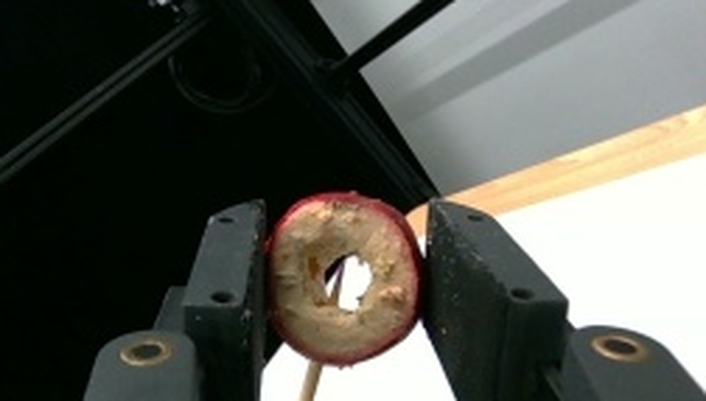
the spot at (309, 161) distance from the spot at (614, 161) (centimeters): 122.8
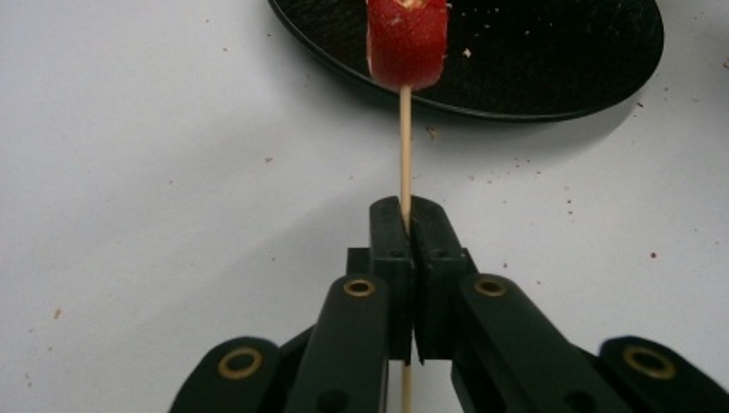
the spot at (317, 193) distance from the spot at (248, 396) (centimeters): 10.0
